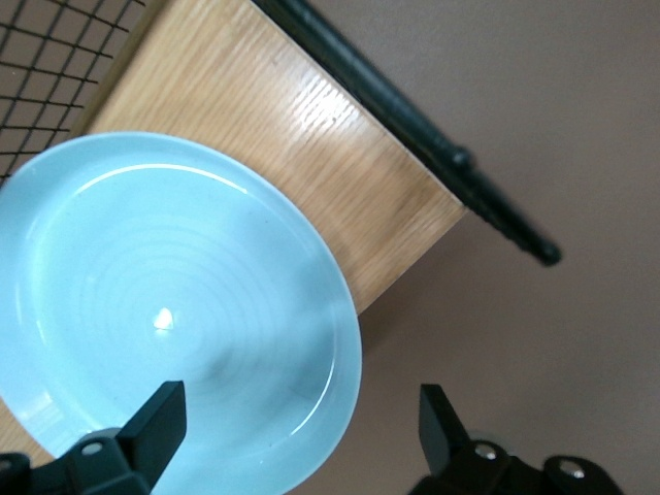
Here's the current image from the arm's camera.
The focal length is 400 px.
Quick one: depth of the wood board at <340, 175>? [centimeters]
Answer unknown if you can't see it.
Answer: 16.2
Roughly how far is pixel <605, 390> from pixel <368, 207> in the actual scene? [centimeters]
Answer: 31.8
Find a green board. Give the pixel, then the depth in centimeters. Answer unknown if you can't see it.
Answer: unknown
what is distance of the plate at <175, 309> to the camera
[centimeters]
Answer unknown if you can't see it.
Answer: 18.5
